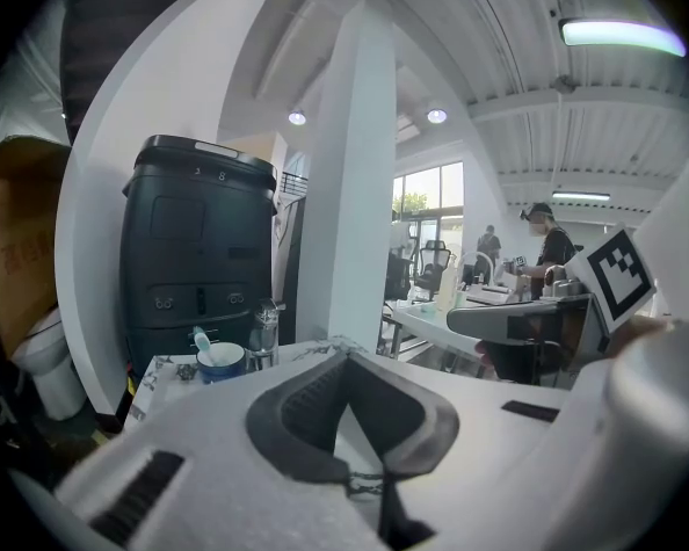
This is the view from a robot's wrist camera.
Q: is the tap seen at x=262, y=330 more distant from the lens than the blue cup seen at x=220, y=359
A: yes
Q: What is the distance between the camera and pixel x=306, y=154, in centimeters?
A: 450.8 centimeters
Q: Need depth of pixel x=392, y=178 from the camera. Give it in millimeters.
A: 515 millimeters
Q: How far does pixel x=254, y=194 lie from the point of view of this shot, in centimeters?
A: 55.6 centimeters
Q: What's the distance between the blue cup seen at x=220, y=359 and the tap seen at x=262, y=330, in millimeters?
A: 80 millimeters
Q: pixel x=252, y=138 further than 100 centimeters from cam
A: yes
